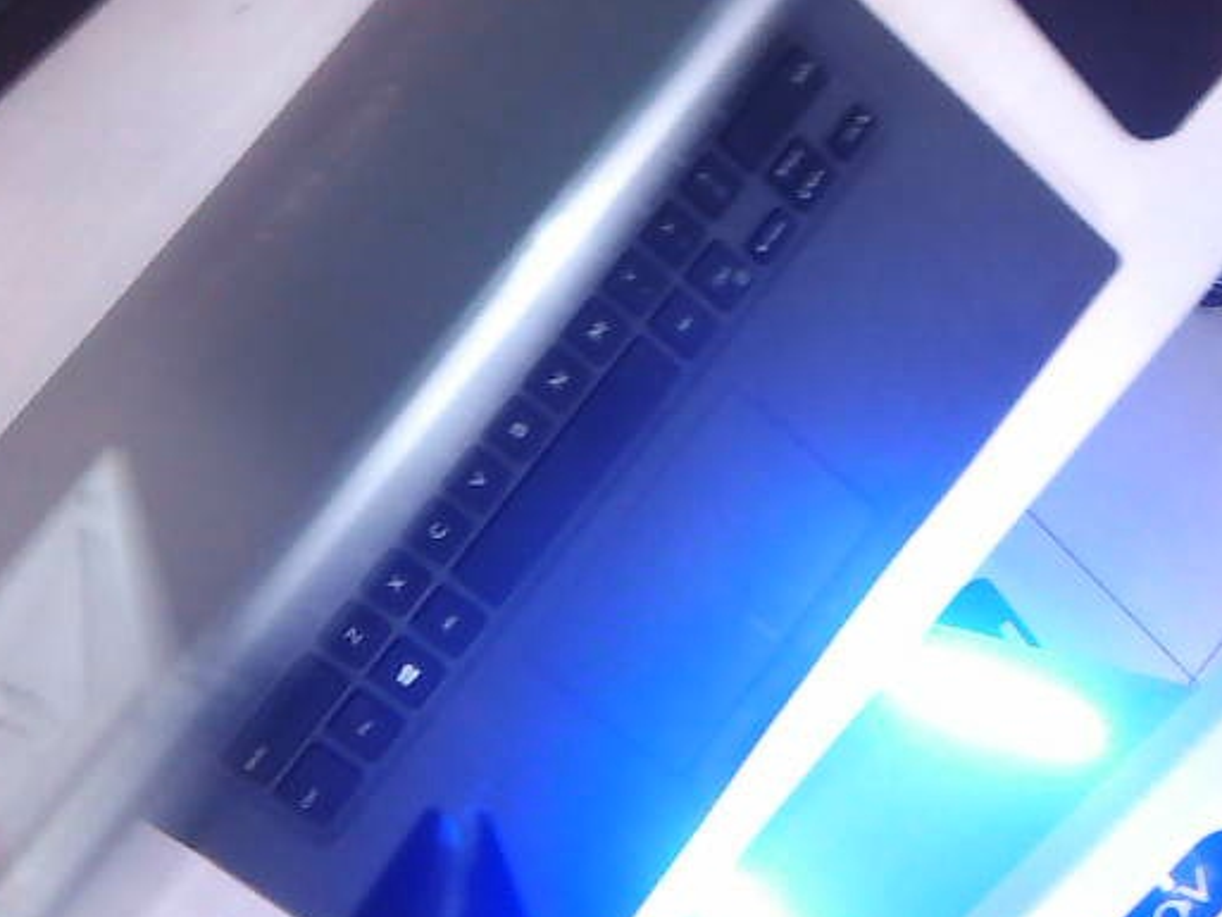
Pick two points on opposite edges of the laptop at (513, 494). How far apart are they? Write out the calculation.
Real span ≈ 22.7 cm
Opposite edges: (192, 221), (772, 715)
Apparent span = sqrt((772 - 192)^2 + (715 - 221)^2) = 762 px
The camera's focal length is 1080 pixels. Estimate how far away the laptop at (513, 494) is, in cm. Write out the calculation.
Depth = focal length * real span / apparent span = 1080 * 22.7 / 762 = 32.2 cm
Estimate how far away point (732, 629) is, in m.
0.34
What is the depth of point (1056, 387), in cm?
36.2
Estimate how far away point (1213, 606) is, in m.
1.41
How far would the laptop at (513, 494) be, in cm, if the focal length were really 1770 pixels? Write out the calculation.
Depth = focal length * real span / apparent span = 1770 * 22.7 / 762 = 52.7 cm
